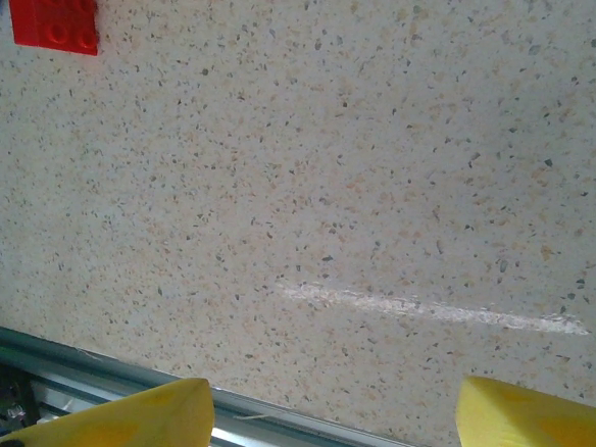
In the gripper's frame of reference, is the single red lego at <56, 26> up or down from the jaws' axis, and how much? (Unit: mm)

Should be 85 mm up.

how far sideways is the single red lego at <56, 26> from the tool tip
(Unit: mm)

My estimate is 139 mm to the left.

If the gripper moves 300 mm in the direction it points, is it still short of the single red lego at <56, 26>, or not? (yes/no)

no

